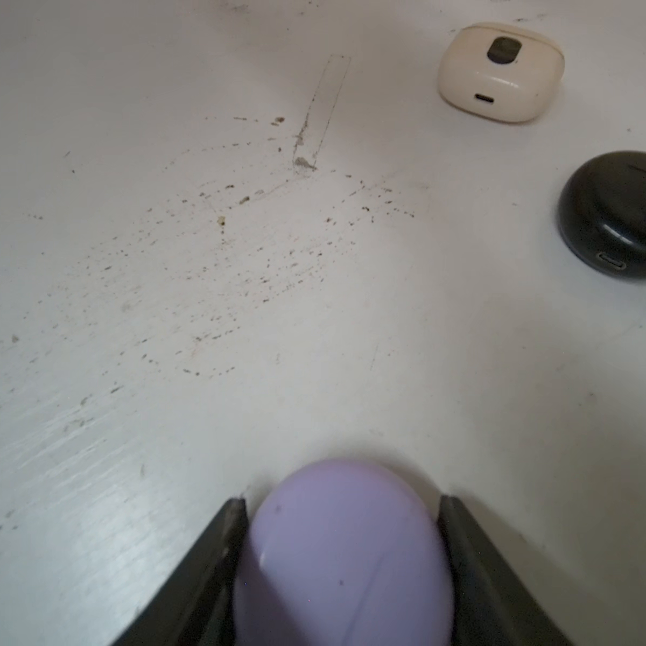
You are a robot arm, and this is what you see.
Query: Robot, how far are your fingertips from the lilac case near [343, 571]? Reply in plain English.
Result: The lilac case near [343, 571] sits 1.6cm from the gripper's fingertips.
